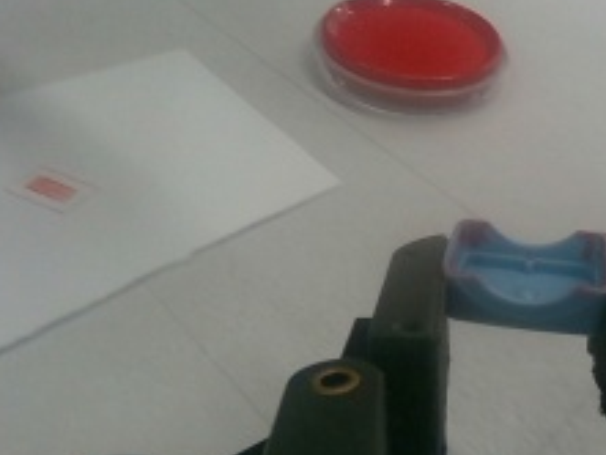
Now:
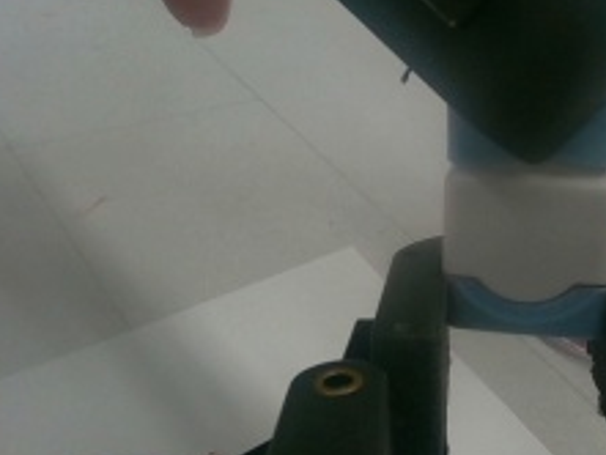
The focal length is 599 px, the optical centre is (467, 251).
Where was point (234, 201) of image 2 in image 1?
[85, 23]
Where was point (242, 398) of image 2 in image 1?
[73, 140]
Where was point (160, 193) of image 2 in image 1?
[20, 19]
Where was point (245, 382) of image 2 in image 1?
[77, 131]
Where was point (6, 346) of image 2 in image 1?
out of view
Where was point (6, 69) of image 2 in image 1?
out of view
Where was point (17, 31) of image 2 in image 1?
out of view
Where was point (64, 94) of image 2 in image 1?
out of view
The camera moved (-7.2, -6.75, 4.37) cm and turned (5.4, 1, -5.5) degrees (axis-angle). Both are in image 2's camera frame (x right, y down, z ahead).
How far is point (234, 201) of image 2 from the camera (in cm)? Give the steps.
Match in image 1: (85, 23)
Lens distortion: small
Without the rotation = (85, 23) rotated by (-5.4, -1, 5.5) degrees = (104, 49)
Parallax in y = 49 - 201 = -152 px
Pixels from centre = 49 - 251 = -202 px
Depth = (focal length × move down - pixels from centre × move ahead) / parallax = (599 × (-6.75) - (-202) × 4.37) / (-152) = (-4043.25 - (-882.74)) / (-152) = -3160.51 / (-152) = 20.8 cm
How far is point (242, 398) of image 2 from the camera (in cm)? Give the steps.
Match in image 1: (73, 140)
Lens distortion: small
Without the rotation = (73, 140) rotated by (-5.4, -1, 5.5) degrees = (74, 159)
Parallax in y = 159 - 398 = -239 px
Pixels from centre = 159 - 251 = -92 px
Depth = (focal length × move down - pixels from centre × move ahead) / parallax = (599 × (-6.75) - (-92) × 4.37) / (-239) = (-4043.25 - (-402.04)) / (-239) = -3641.21 / (-239) = 15.2 cm
